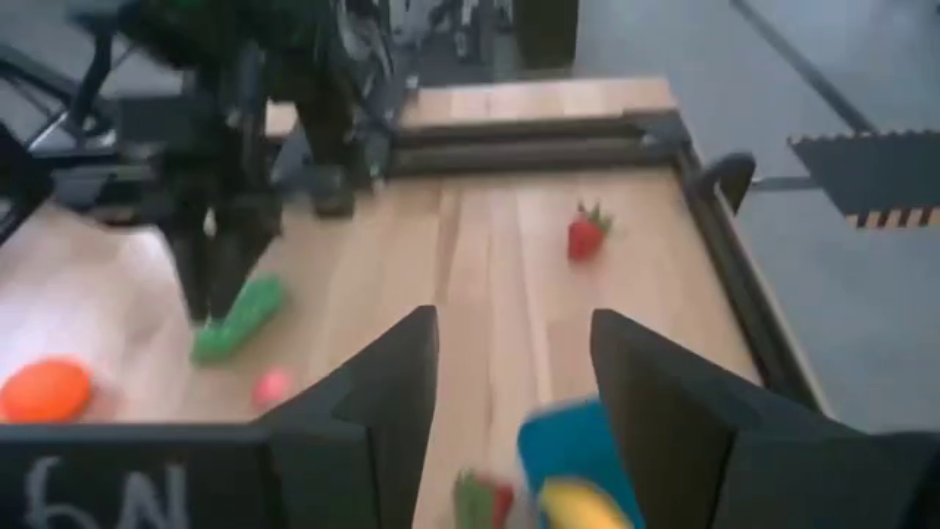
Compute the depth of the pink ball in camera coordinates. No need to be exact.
Measured from the camera, the pink ball is 332 millimetres away.

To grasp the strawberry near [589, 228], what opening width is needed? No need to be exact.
The estimated width of the strawberry near [589, 228] is 30 millimetres.

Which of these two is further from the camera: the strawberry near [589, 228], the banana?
Measured from the camera, the farther of the strawberry near [589, 228] and the banana is the strawberry.

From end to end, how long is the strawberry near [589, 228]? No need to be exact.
Physically, the strawberry near [589, 228] is about 50 millimetres in length.

